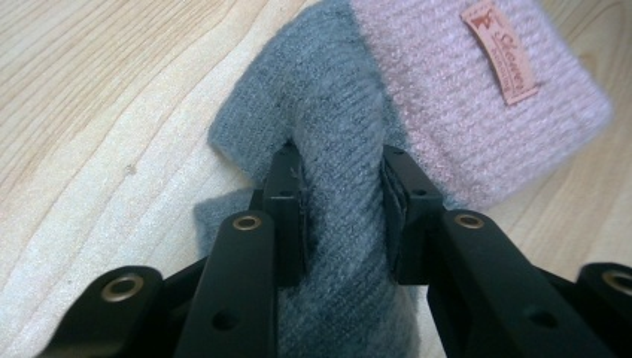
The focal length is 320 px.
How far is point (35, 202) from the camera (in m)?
0.11
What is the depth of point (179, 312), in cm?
6.6
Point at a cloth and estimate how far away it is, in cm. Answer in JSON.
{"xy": [370, 78], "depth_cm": 9.4}
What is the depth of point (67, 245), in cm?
10.9
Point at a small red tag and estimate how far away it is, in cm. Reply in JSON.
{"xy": [488, 21], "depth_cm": 9.6}
